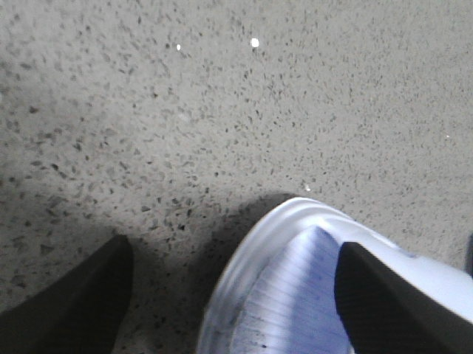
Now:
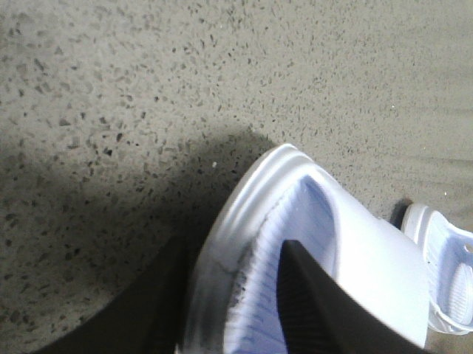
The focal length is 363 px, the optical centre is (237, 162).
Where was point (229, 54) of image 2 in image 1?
[274, 123]
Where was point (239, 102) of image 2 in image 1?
[290, 163]
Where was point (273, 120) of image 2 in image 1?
[324, 172]
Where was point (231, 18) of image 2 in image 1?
[272, 91]
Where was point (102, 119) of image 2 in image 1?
[174, 200]
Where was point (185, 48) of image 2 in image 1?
[235, 126]
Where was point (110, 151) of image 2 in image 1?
[183, 226]
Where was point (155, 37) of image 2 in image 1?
[210, 123]
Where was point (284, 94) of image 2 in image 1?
[331, 146]
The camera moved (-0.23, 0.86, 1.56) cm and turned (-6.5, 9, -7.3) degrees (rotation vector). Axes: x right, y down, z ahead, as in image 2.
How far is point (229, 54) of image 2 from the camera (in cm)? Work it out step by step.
Same point in image 1: (274, 123)
Lens distortion: small
With the camera's turn undone = (274, 123) rotated by (6.5, -9, 7.3) degrees = (224, 82)
Disparity in y = 82 - 54 = 28 px
Pixels from centre = 82 - 162 = -80 px
Depth = (focal length * move down - pixels from centre * move ahead) / disparity = (363 * 0.86 - (-80) * 1.56) / 28 = (312.18 - (-124.8)) / 28 = 436.98 / 28 = 15.6 cm
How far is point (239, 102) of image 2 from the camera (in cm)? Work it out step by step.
Same point in image 1: (290, 163)
Lens distortion: small
With the camera's turn undone = (290, 163) rotated by (6.5, -9, 7.3) degrees = (235, 125)
Disparity in y = 125 - 102 = 23 px
Pixels from centre = 125 - 162 = -37 px
Depth = (focal length * move down - pixels from centre * move ahead) / disparity = (363 * 0.86 - (-37) * 1.56) / 23 = (312.18 - (-57.72)) / 23 = 369.9 / 23 = 16.1 cm
